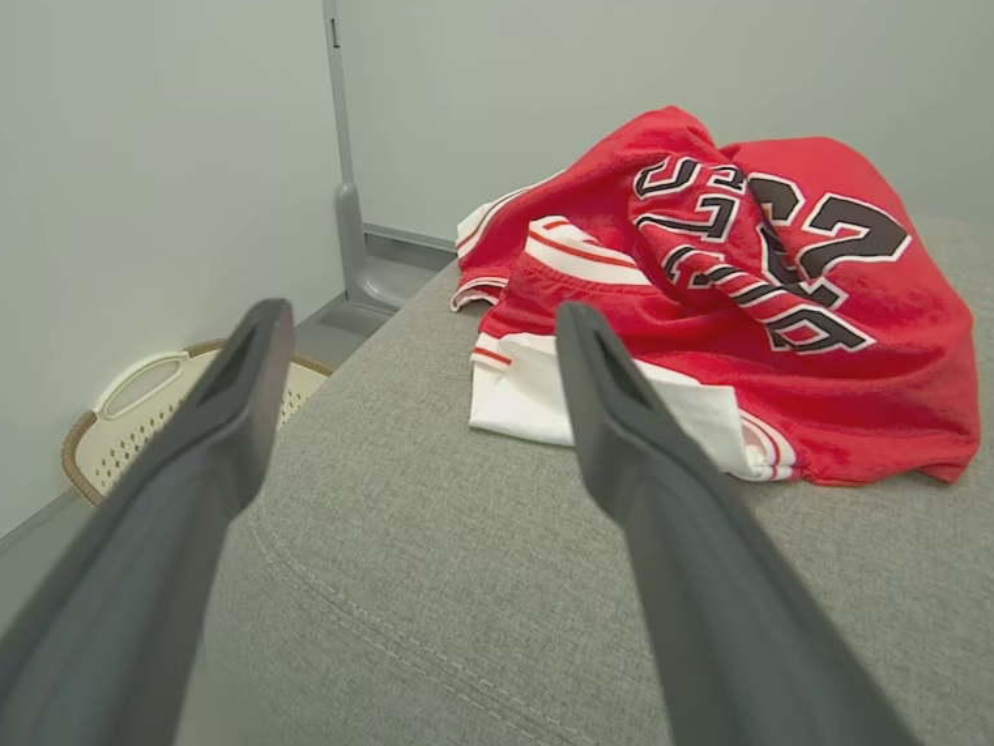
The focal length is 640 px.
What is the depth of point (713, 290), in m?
0.31
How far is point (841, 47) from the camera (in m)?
0.70
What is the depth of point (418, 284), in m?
1.08
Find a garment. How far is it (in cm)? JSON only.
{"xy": [743, 297], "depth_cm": 29.5}
